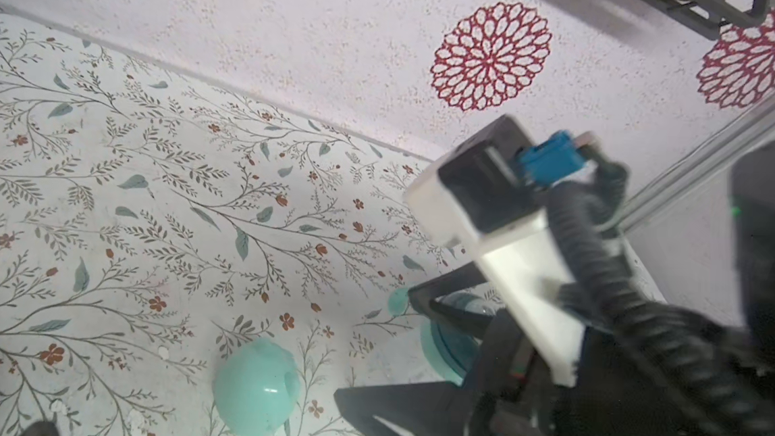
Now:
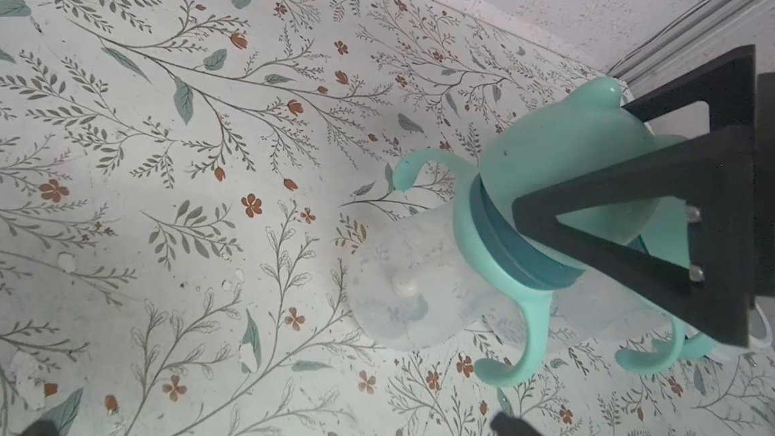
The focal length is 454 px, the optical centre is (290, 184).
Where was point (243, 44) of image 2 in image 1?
[284, 202]
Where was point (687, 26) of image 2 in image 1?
[665, 182]
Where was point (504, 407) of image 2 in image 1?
out of view
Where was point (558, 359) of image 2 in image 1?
out of view
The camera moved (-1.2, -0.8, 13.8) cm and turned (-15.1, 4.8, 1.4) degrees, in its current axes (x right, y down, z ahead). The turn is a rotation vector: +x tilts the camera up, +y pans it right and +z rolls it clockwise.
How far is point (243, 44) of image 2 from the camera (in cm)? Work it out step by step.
Match in image 1: (284, 202)
Lens distortion: small, but non-square pixels can throw off triangulation
Depth ≈ 38.3 cm
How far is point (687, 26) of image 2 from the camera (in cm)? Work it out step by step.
Match in image 1: (665, 182)
Lens distortion: small, but non-square pixels can throw off triangulation
Depth ≈ 71.1 cm
